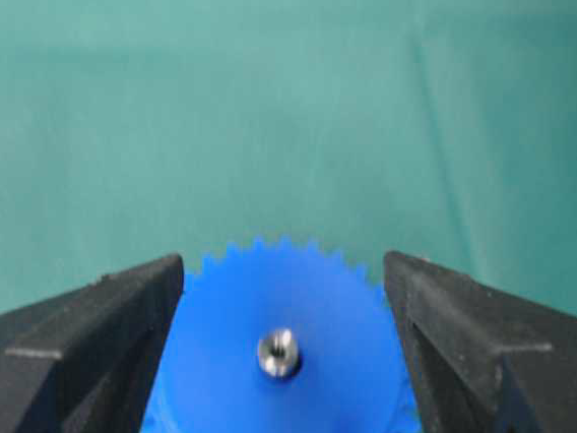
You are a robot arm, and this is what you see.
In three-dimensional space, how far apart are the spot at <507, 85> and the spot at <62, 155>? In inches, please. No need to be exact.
roughly 7 in
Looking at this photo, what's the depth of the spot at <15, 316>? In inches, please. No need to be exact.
It's about 4 in away.
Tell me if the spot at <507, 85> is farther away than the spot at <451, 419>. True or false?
true
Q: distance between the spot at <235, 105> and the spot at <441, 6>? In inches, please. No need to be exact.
4 in
